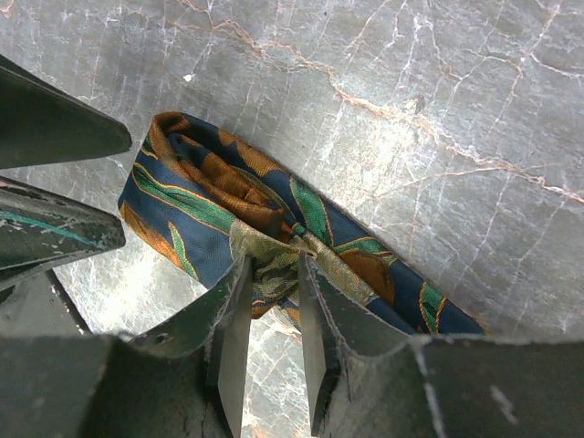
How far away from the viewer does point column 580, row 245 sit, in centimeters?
11.9 cm
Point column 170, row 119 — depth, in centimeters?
15.8 cm
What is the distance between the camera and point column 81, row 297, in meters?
0.239 m
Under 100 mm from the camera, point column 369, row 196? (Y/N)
N
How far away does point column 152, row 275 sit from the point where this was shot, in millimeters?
208 mm
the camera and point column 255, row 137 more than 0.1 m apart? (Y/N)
Y
